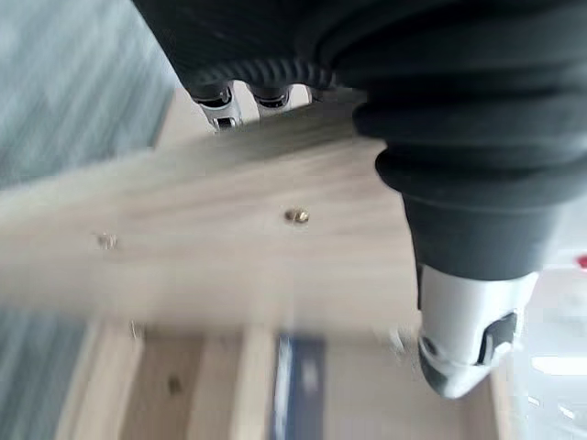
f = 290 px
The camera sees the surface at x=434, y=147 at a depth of 57 millimeters.
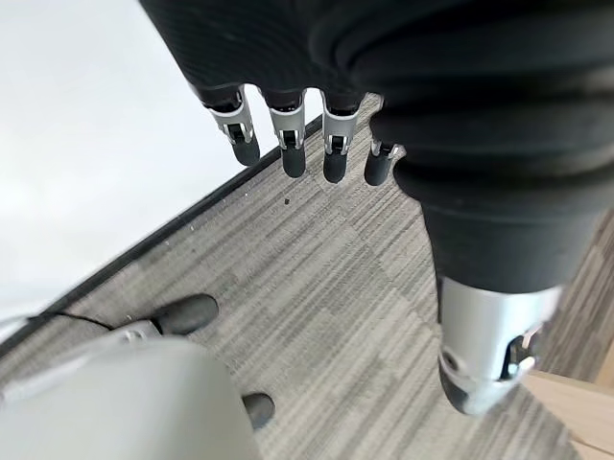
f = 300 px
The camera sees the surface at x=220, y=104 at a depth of 122 millimeters.
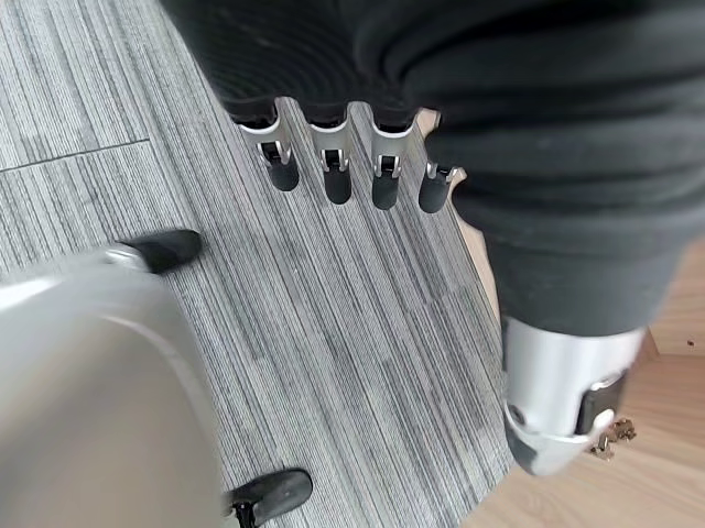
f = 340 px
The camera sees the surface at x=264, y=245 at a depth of 607 millimeters.
